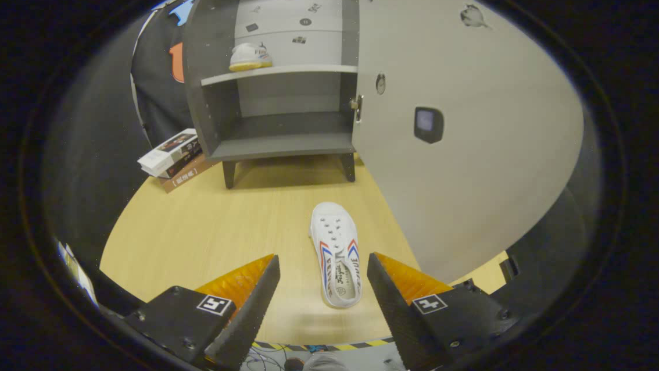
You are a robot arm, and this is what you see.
the point at (240, 96) distance to camera: 544 millimetres
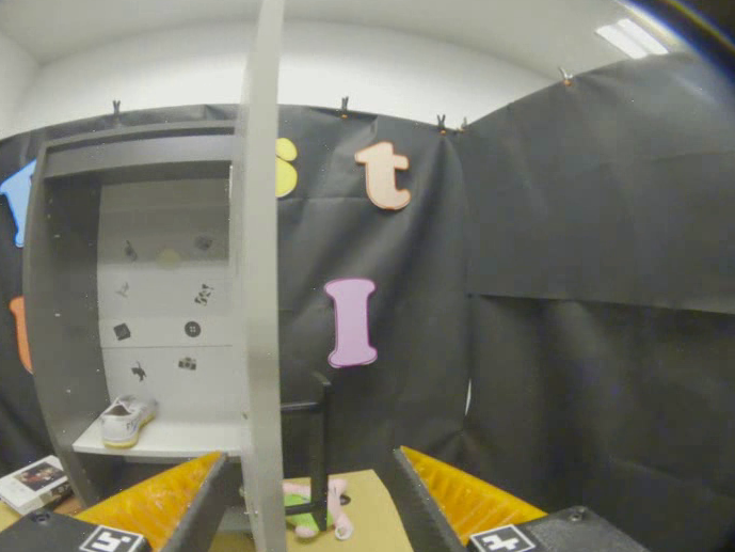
the point at (105, 207) distance to camera: 655 millimetres
